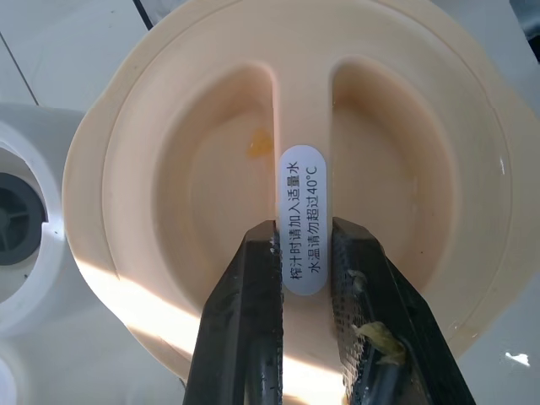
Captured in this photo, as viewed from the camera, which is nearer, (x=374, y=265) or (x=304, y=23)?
(x=374, y=265)

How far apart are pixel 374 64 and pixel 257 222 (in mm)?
62

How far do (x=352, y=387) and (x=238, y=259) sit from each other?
0.04 metres

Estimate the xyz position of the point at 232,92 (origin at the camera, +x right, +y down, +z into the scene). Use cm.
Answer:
(-1.1, -3.5, 10.5)

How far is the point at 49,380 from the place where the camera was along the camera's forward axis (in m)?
0.32

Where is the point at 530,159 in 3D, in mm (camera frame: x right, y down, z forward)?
(76, -13, 95)

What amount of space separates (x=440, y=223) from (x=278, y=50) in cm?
7.1

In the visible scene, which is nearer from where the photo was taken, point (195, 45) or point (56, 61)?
point (195, 45)

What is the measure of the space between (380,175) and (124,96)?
0.285 ft

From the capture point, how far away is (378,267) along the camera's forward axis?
71mm

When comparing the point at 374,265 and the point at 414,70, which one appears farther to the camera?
the point at 414,70

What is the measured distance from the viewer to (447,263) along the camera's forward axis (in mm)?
97

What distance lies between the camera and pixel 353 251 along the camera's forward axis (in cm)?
7.6

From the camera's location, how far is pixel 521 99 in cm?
9.6

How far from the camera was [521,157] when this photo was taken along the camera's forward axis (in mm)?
95

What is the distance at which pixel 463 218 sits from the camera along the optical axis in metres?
0.10

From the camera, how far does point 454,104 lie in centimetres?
9.7

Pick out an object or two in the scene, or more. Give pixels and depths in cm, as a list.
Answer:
- white sticker (304,218): 8.7 cm
